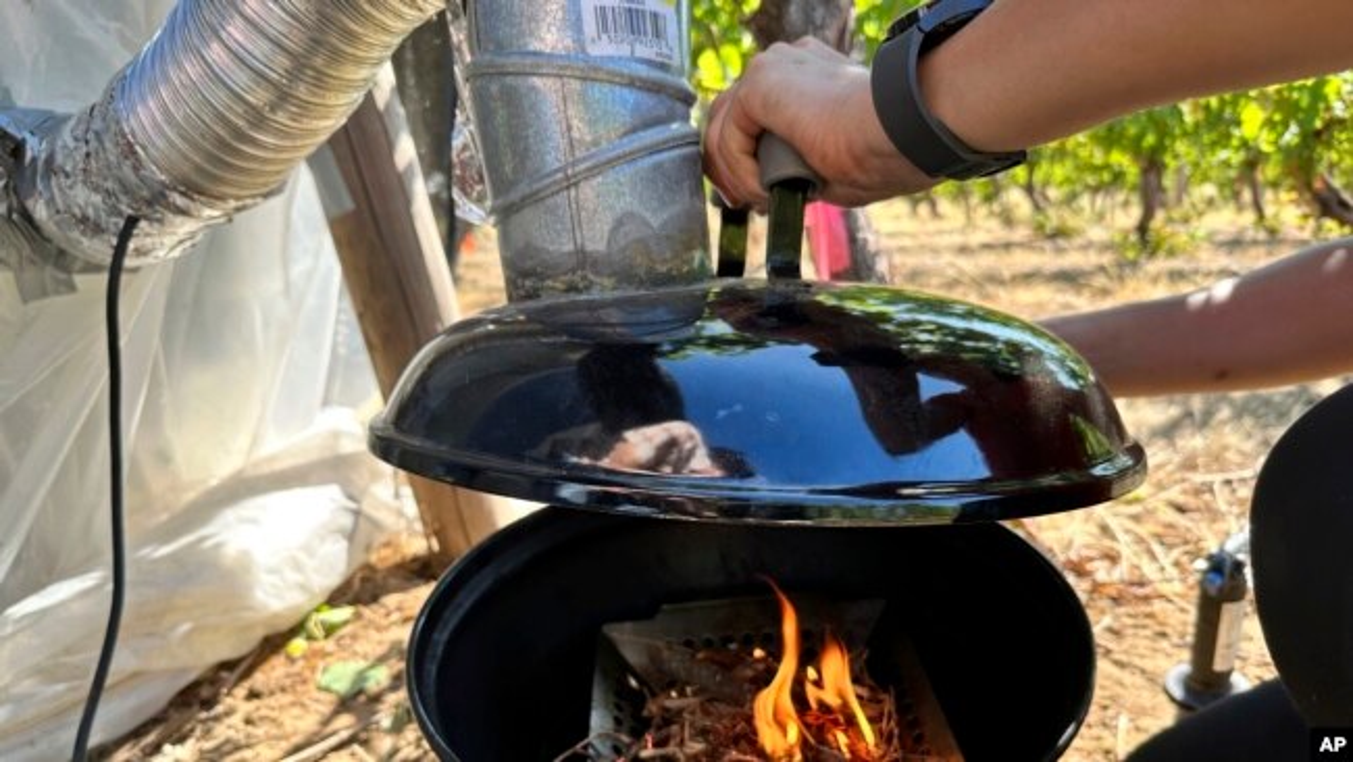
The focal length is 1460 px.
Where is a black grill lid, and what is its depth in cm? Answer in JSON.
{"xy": [764, 404], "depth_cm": 58.6}
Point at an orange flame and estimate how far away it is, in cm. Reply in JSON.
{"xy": [839, 688], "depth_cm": 77.6}
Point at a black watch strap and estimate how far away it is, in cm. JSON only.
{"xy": [921, 119], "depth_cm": 65.5}
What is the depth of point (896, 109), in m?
0.66
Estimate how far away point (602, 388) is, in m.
0.60
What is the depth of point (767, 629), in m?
0.86
